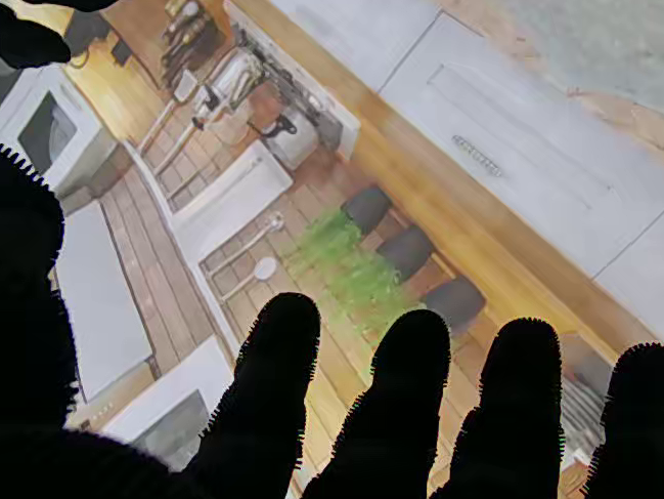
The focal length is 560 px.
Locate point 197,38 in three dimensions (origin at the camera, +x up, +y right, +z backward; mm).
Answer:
(338, -215, -887)

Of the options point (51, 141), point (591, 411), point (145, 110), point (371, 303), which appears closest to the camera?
point (591, 411)

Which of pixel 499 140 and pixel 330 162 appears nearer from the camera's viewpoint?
pixel 499 140

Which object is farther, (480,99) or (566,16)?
(480,99)

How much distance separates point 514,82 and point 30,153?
2.855 feet

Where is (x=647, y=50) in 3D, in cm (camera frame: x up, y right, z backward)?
(12.9, 20.5, -35.5)

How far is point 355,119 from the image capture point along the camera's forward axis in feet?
2.362

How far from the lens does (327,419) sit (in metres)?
0.553

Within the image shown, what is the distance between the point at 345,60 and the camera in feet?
2.476

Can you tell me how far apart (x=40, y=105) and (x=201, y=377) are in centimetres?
69.7

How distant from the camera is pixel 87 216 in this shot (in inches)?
35.43

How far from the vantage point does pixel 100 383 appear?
0.707 meters

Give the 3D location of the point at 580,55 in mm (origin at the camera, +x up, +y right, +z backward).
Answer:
(158, 204, -449)

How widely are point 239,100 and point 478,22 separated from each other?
37.5cm

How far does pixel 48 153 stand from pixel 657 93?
970 mm

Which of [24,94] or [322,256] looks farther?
[24,94]

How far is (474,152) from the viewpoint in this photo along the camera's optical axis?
0.613m

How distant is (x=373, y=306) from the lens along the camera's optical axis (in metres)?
0.593

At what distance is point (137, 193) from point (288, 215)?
11.82 inches

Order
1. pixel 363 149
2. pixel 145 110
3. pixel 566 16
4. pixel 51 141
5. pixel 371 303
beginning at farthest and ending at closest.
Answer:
1. pixel 51 141
2. pixel 145 110
3. pixel 363 149
4. pixel 371 303
5. pixel 566 16

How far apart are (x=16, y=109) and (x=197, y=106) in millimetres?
448

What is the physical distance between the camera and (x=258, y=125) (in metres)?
0.797

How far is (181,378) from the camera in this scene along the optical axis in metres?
0.655
